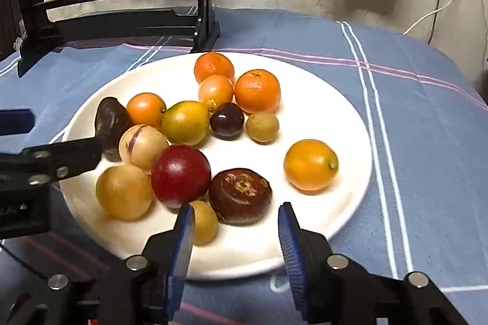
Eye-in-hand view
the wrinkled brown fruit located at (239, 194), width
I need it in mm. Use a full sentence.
The wrinkled brown fruit located at (239, 194) is approximately 41 mm in width.

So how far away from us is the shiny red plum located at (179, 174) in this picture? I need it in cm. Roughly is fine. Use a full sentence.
In this image, the depth of the shiny red plum located at (179, 174) is roughly 17 cm.

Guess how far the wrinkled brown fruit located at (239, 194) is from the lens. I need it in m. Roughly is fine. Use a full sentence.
The distance between the lens and the wrinkled brown fruit located at (239, 194) is 0.17 m.

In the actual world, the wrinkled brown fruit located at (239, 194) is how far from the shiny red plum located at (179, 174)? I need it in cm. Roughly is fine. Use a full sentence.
The distance separating the wrinkled brown fruit located at (239, 194) and the shiny red plum located at (179, 174) is roughly 4 cm.

